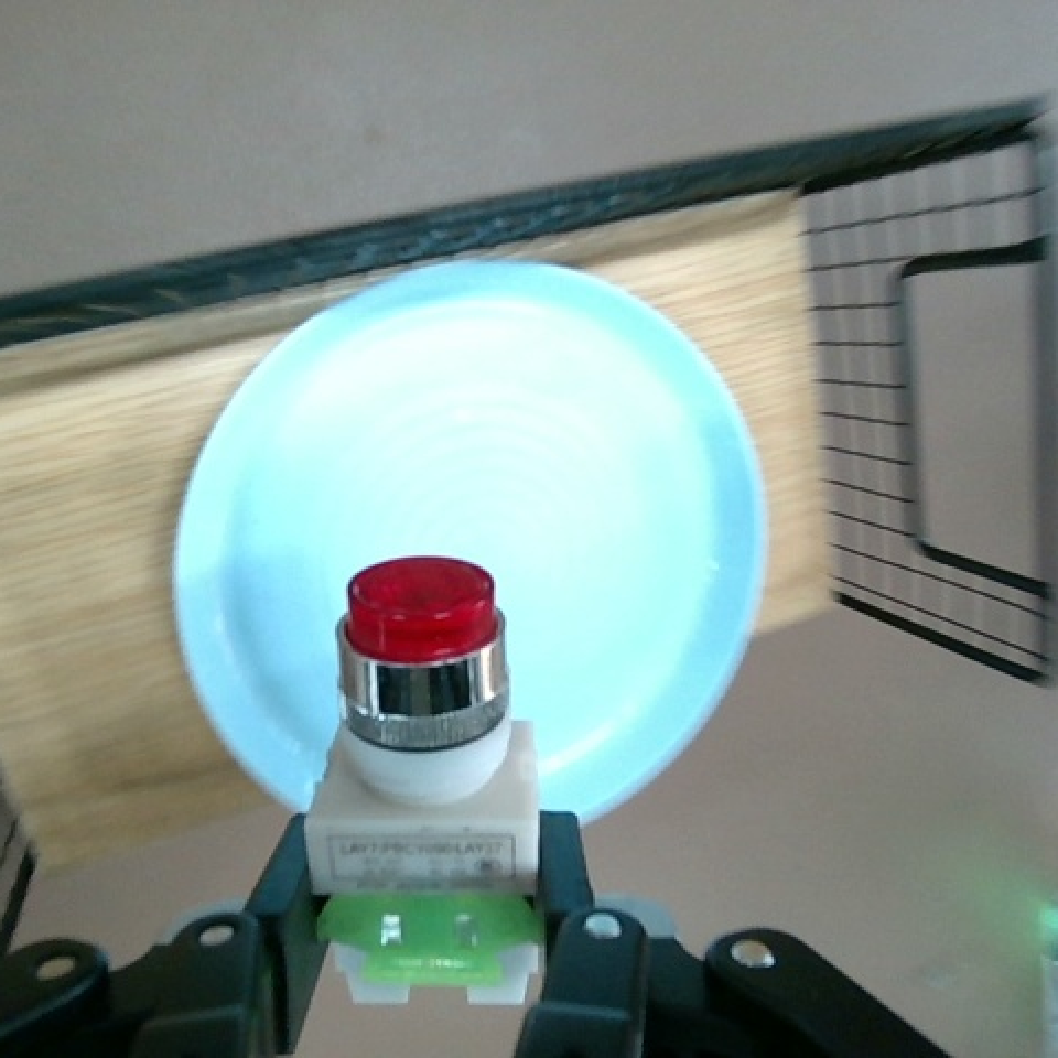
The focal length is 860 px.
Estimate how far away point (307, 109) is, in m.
0.385
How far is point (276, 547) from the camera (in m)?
0.256
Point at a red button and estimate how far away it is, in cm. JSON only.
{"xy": [419, 611], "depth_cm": 13.5}
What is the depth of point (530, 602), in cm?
29.6
